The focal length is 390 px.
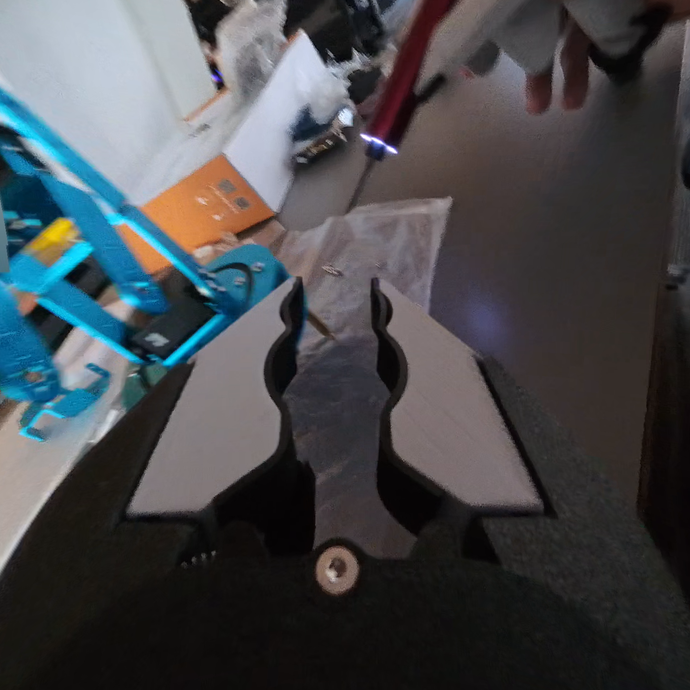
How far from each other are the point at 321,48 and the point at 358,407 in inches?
95.74

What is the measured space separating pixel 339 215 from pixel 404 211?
78 mm

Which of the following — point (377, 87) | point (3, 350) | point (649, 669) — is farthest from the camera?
point (377, 87)

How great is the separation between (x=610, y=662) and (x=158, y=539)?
0.06 m

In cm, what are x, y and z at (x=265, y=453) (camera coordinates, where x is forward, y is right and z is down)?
(7.3, -1.5, 1.9)

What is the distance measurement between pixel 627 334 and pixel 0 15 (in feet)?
2.09

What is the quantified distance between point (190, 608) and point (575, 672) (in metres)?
0.04

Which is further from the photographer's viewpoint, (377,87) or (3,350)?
(377,87)

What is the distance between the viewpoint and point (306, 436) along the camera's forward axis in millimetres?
234

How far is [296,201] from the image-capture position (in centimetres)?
42.6

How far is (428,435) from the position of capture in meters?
0.08

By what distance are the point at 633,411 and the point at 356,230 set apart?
235mm

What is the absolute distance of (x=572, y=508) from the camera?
6.5 cm

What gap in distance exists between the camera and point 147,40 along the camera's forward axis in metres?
0.58

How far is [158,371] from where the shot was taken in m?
0.22

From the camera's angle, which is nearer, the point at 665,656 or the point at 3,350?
the point at 665,656

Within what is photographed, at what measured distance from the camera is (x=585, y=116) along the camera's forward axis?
24.6 cm

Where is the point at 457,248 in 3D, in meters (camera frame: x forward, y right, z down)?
(0.247, 0.072, -0.064)

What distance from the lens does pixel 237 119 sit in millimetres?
516

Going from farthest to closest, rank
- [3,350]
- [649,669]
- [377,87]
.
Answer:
1. [377,87]
2. [3,350]
3. [649,669]

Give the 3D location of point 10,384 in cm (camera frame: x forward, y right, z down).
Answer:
(13.7, -11.8, 1.3)

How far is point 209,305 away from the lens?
202 mm
